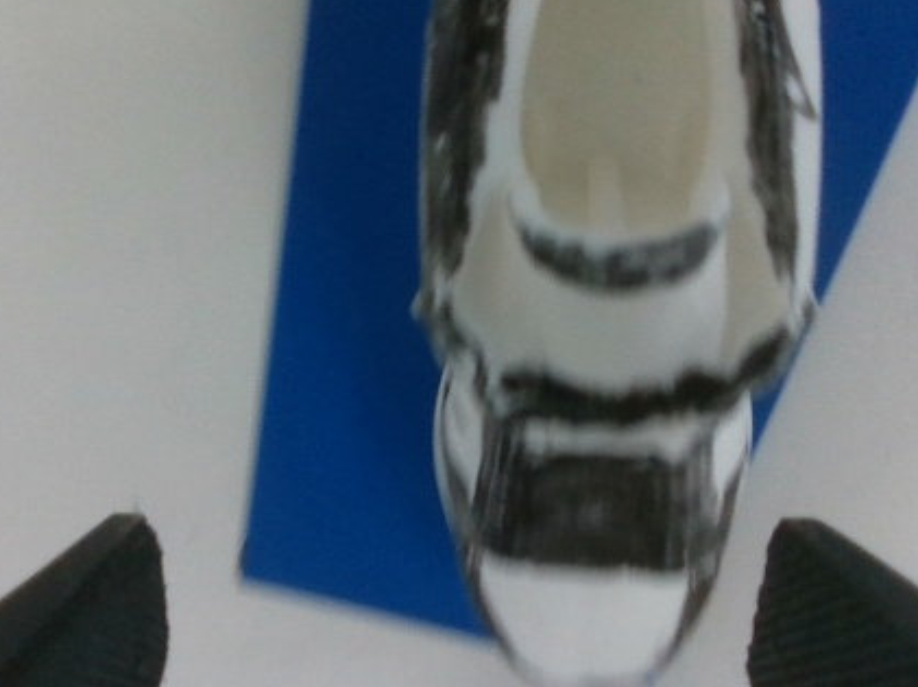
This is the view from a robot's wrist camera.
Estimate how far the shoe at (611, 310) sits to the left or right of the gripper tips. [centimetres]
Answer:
2.5 right
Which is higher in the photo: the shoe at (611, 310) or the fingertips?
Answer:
the shoe at (611, 310)
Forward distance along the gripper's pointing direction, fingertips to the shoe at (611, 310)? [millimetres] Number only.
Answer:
41
